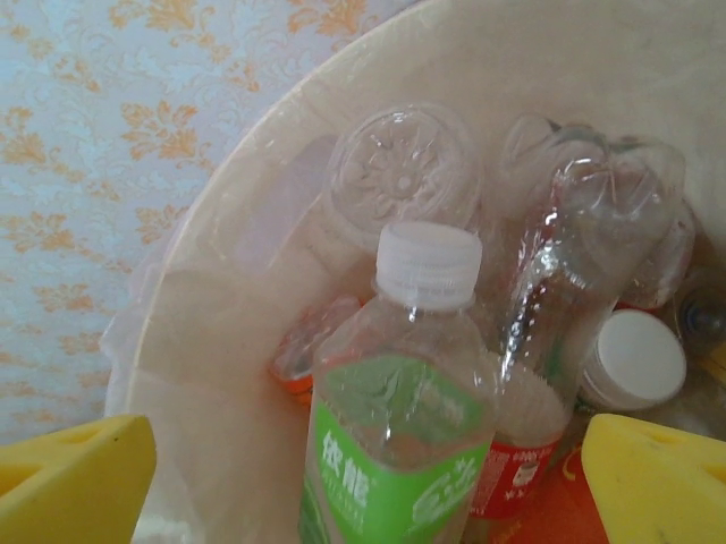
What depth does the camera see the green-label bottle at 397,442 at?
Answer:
That's 13.6 centimetres.
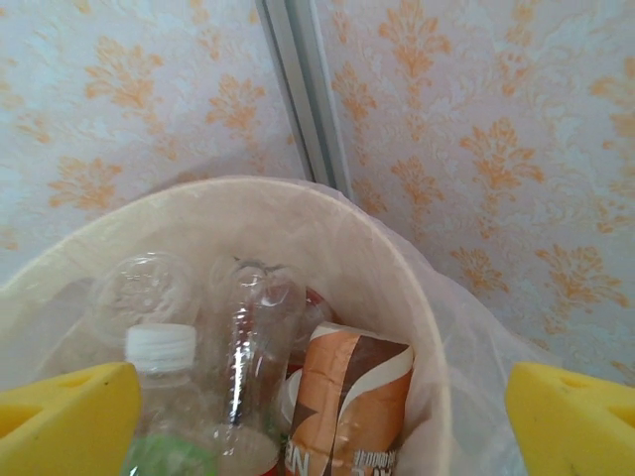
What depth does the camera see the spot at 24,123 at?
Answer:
That's 26.7 centimetres.
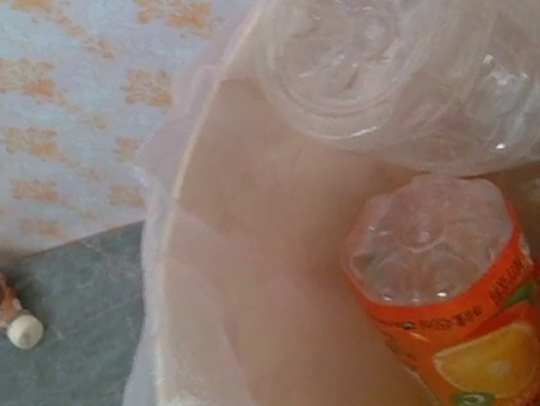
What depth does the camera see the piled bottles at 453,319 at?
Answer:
That's 18.8 centimetres.
